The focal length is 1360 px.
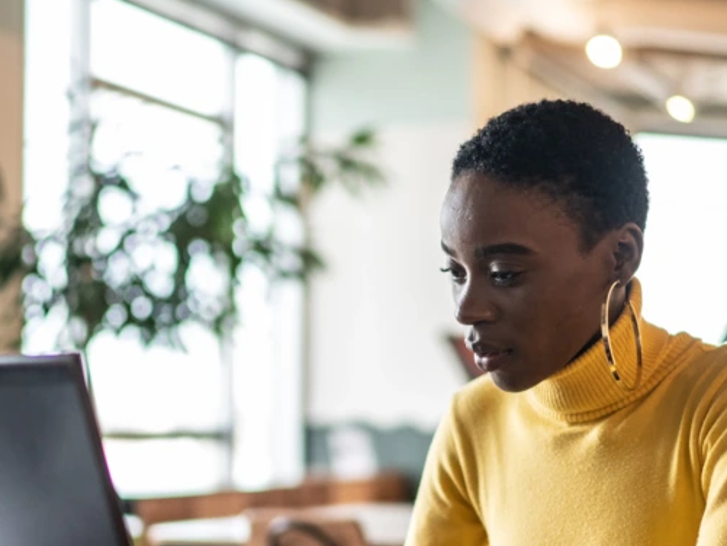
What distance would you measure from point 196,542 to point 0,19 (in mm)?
2571

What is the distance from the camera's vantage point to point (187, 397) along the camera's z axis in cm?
690

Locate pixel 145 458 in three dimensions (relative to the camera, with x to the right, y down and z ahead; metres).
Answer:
(-1.03, 0.88, 6.50)

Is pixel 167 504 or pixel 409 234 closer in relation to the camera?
pixel 167 504

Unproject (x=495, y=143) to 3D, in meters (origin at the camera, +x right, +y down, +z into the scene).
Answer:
(0.15, -0.14, 1.51)

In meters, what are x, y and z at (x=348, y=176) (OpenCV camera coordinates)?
(-0.07, -0.50, 7.18)

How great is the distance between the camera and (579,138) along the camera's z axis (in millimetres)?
1494

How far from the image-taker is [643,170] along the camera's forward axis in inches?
61.2

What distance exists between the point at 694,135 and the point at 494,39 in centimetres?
219

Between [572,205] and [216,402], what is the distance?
584 centimetres

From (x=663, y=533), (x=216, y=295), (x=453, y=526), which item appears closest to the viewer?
(x=663, y=533)

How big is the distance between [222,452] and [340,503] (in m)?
0.68

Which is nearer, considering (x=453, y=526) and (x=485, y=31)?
(x=453, y=526)

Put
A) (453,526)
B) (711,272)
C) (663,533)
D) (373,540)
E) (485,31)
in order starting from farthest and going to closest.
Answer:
(711,272) → (485,31) → (373,540) → (453,526) → (663,533)

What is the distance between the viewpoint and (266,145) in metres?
7.81

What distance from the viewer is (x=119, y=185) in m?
4.87

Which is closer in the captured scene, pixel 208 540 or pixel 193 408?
pixel 208 540

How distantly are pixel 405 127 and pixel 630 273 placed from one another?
6.28 metres

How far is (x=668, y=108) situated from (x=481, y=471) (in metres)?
6.09

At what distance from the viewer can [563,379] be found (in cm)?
150

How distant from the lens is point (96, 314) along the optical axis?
15.7 ft

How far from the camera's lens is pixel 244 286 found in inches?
228

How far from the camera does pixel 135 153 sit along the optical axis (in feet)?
16.7
